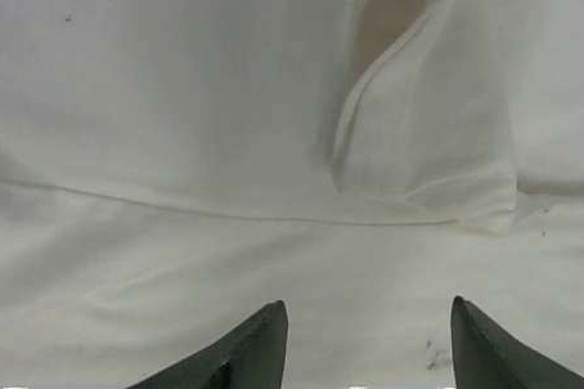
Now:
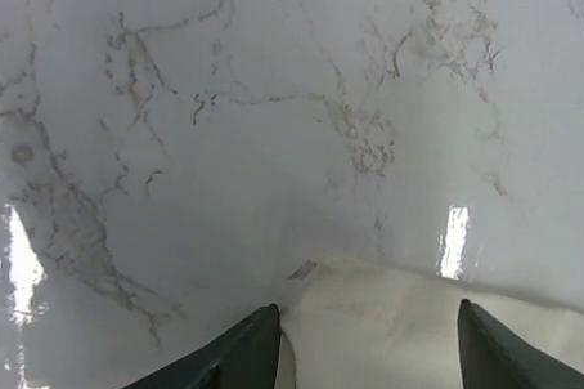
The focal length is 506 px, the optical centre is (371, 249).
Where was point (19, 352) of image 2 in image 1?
out of view
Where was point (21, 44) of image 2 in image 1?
out of view
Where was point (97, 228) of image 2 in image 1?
out of view
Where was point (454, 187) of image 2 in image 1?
out of view
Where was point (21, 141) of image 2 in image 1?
out of view
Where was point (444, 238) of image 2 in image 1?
out of view
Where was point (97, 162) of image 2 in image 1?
out of view
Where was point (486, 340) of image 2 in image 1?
on the gripper
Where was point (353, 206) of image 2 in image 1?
out of view
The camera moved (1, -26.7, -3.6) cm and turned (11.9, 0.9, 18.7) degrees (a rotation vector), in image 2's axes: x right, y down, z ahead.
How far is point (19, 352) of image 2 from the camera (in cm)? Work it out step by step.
Same point in image 1: out of view, so can't triangulate
Depth ≈ 12.5 cm
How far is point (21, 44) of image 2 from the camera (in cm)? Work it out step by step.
Same point in image 1: out of view, so can't triangulate
Depth ≈ 11.0 cm
